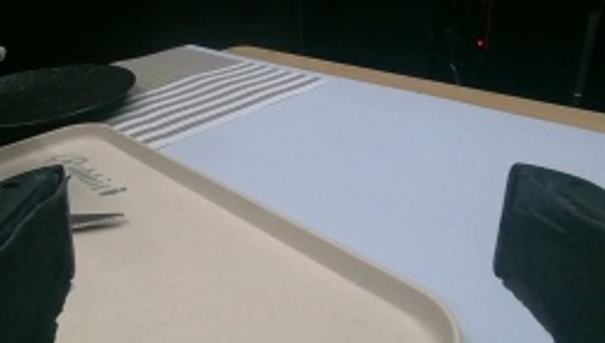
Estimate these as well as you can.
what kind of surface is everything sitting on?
It's a table with a pale, bluish-white top and a tan edge.
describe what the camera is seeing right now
A beige tray with dark lettering and a serrated metallic piece on it sits on a pale table, with a striped cloth and a dark round plate or pan behind it, and dark gripper fingers at both sides.
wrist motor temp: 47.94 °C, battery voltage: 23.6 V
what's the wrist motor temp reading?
The wrist motor temp is 47.94 °C.
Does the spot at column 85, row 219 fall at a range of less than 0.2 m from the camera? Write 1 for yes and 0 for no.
0
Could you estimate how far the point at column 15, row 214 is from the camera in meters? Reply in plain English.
I'd estimate 0.072 m.
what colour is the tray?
The tray is beige.
